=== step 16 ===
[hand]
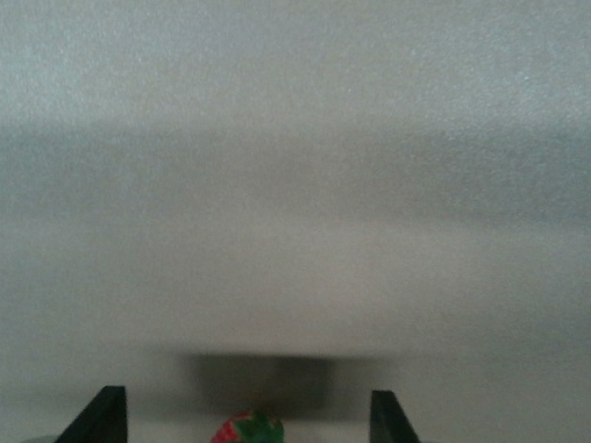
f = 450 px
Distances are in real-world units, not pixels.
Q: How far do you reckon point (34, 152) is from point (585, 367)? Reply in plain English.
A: About 20.7 cm apart.
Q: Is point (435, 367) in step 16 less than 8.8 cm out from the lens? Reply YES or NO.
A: NO
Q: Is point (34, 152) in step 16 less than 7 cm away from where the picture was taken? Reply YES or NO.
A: NO
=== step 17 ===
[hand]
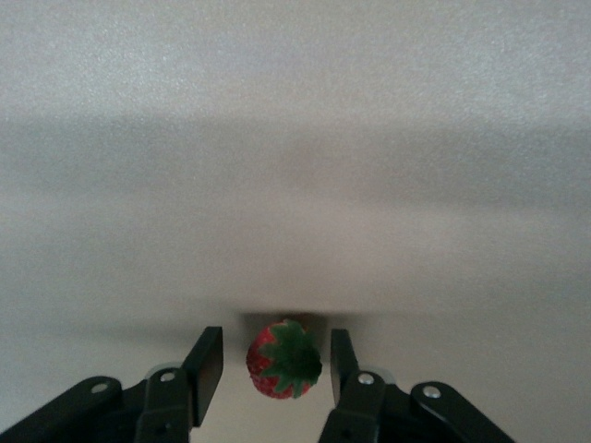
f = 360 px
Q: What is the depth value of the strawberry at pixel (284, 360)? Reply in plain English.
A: Maybe 14.3 cm.
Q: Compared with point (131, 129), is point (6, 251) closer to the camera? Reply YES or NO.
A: NO
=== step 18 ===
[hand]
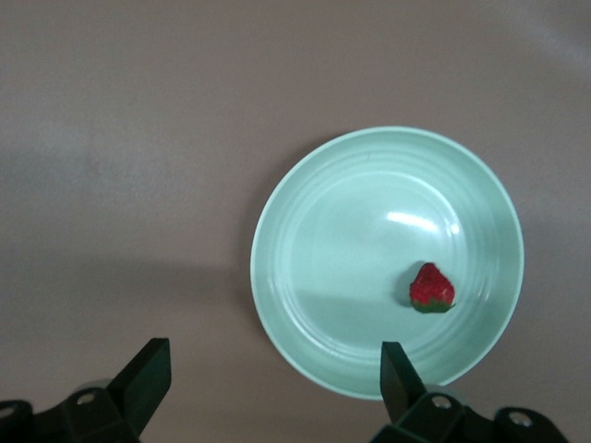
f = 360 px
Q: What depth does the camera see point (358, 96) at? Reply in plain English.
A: Close to 26.9 cm.
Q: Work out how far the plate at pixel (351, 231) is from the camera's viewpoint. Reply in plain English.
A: About 27.2 cm from the camera.
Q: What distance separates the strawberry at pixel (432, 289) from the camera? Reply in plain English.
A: 25.2 cm, roughly.
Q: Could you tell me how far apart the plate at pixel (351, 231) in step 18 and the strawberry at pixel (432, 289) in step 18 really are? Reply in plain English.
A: Around 7.0 cm, point to point.
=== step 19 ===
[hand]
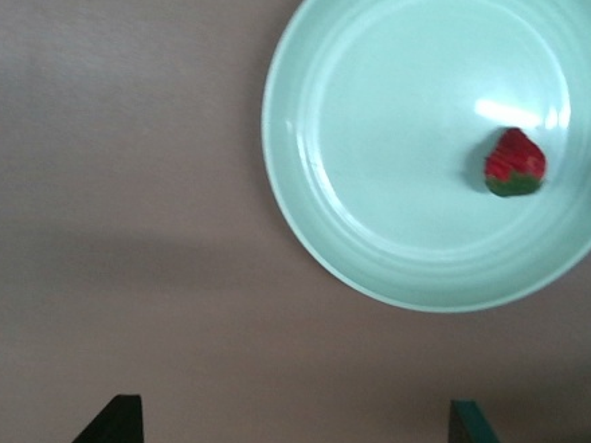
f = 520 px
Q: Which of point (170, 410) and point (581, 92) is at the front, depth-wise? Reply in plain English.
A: Point (581, 92) is in front.
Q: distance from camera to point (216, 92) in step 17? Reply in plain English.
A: 13.8 cm from the camera.
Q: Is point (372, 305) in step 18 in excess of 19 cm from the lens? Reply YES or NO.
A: YES
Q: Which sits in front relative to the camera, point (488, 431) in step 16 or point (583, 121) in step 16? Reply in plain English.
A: Looks like point (583, 121) in step 16.
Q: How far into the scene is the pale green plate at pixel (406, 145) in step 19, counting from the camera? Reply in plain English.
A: Estimated at 28.6 cm.
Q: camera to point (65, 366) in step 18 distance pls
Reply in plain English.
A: That's 27.5 cm.
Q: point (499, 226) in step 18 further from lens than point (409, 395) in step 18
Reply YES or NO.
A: YES
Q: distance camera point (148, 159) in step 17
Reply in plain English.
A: About 14.9 cm.
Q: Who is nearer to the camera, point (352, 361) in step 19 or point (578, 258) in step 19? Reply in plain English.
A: Point (578, 258) in step 19 sits closer.
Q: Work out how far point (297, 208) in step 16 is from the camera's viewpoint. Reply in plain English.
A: 15.3 cm, roughly.
